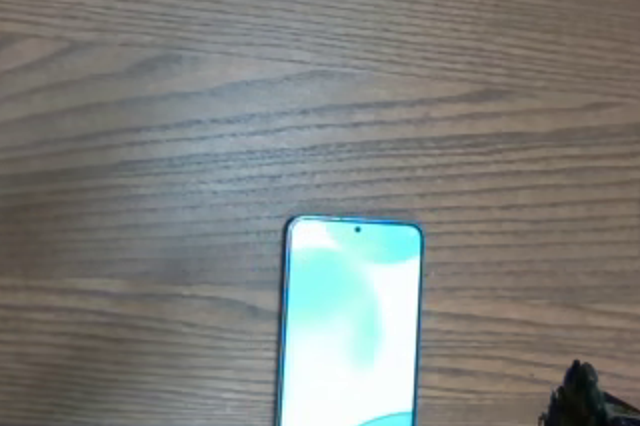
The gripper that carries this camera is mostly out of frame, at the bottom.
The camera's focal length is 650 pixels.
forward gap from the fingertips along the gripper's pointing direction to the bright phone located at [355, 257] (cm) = 22.2
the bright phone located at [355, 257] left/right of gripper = right
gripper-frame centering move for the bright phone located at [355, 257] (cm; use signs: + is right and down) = (5.7, 11.3)
